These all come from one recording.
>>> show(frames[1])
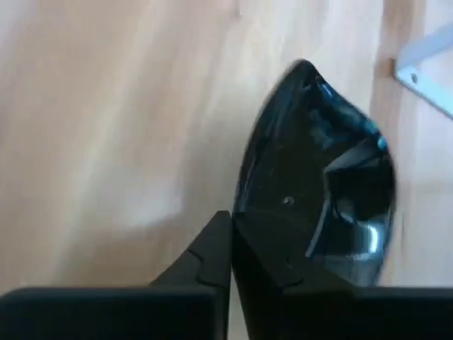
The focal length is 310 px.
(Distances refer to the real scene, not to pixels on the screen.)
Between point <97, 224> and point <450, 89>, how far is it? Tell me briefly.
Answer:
About 25.7 centimeters, straight-line.
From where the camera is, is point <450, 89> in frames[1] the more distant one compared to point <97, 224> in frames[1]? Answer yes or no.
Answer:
yes
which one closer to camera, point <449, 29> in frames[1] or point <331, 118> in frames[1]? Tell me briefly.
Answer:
That would be point <331, 118> in frames[1].
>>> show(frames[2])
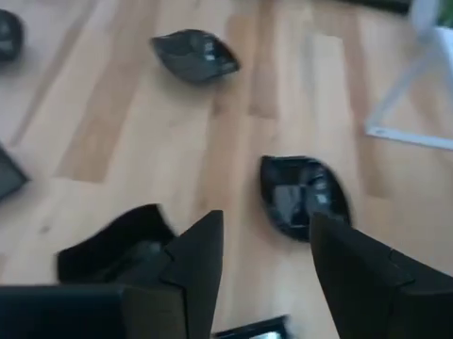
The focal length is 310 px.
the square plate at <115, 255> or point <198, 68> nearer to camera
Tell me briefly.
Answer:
The square plate at <115, 255> is the nearer one.
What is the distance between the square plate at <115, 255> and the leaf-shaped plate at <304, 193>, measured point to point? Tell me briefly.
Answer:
Roughly 17.6 centimeters in a straight line.
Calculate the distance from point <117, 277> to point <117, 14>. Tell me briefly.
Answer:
I get 34.6 centimeters.
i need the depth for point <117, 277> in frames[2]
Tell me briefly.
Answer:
Point <117, 277> in frames[2] sits about 25.5 centimeters away.
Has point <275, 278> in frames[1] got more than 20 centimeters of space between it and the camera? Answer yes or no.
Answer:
no
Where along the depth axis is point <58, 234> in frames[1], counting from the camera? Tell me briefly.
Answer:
Point <58, 234> in frames[1] sits about 10.1 centimeters away.
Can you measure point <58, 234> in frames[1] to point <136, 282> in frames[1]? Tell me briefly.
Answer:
Somewhere around 3.3 centimeters.
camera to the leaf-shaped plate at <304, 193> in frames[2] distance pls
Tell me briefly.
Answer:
It's about 29.2 centimeters away.
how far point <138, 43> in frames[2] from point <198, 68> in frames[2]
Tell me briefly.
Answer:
~9.5 centimeters
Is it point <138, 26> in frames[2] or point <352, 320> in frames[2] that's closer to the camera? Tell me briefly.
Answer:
Point <352, 320> in frames[2] sits closer.
